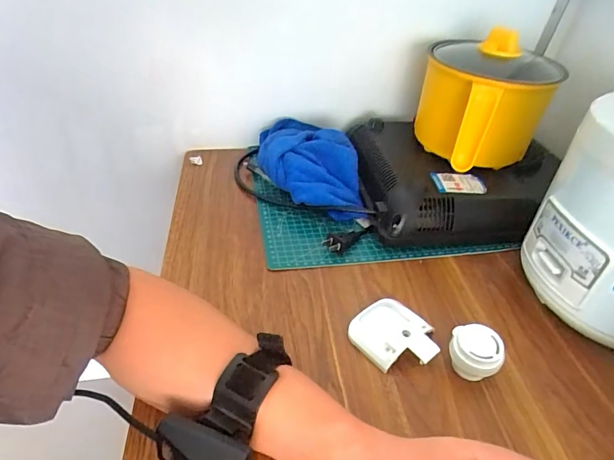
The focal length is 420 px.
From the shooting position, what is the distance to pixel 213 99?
1093 millimetres

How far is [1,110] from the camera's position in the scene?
4.296 ft

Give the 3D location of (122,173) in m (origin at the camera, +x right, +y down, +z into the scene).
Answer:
(-0.606, -0.185, 1.382)

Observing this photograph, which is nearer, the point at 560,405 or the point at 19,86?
the point at 560,405

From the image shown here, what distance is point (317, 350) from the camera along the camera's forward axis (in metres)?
0.402

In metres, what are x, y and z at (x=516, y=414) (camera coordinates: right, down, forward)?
(0.180, 0.159, 0.362)

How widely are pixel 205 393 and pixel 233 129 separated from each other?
0.923m

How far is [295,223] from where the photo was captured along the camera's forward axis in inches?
21.34

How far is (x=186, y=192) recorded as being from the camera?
61.4cm

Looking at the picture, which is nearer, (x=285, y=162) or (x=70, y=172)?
(x=285, y=162)

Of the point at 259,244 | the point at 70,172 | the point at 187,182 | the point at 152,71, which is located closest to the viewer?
the point at 259,244

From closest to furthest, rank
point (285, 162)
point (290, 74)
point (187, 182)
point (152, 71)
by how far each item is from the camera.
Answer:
point (285, 162) → point (187, 182) → point (290, 74) → point (152, 71)

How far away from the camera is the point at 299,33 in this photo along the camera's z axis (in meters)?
0.614

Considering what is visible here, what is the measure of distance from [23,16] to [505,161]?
1243 millimetres

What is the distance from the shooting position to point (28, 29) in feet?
3.709

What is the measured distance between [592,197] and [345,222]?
0.265 meters

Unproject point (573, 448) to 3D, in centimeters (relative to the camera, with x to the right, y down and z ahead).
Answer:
(21.8, 17.9, 34.4)

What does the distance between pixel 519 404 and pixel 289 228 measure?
0.309 meters

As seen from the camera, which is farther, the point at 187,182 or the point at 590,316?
the point at 187,182

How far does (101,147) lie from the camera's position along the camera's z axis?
1.363m

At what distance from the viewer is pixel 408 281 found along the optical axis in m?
0.481

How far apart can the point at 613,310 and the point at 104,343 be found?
17.26 inches

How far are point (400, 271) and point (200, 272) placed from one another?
0.228 meters
